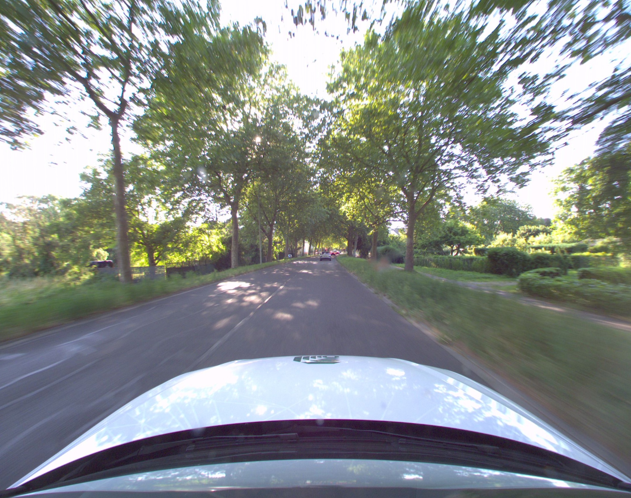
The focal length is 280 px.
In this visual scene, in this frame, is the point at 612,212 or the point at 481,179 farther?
the point at 481,179

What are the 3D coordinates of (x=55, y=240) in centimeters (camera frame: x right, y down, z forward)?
(-2249, -72, 2390)

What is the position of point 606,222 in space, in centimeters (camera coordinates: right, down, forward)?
(1190, -106, 1154)

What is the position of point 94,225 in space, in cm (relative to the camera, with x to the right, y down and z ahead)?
(-2035, -214, 2552)

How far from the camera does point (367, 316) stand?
6.51 metres

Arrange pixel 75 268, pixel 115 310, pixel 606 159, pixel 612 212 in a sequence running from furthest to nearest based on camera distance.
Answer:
1. pixel 75 268
2. pixel 612 212
3. pixel 606 159
4. pixel 115 310

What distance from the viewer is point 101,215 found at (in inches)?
927

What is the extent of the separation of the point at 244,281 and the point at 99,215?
1806 cm

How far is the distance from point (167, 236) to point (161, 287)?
18.9 meters

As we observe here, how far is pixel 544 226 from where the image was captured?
66.9 m

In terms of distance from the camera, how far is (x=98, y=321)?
20.9 ft

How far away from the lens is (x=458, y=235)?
40204 mm

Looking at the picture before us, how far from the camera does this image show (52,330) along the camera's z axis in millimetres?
5475

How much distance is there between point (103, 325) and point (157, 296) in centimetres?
359

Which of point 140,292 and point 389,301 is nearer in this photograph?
point 389,301

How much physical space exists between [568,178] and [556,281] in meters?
5.47

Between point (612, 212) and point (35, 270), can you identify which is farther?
point (35, 270)

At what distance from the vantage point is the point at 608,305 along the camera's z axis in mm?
10803

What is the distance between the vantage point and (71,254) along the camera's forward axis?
22.2 m

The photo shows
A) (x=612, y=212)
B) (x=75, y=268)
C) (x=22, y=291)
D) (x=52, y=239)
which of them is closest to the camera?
(x=612, y=212)

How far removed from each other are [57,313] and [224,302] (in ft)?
12.6

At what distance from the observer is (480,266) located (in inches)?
1125

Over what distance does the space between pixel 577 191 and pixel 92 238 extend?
30449 mm
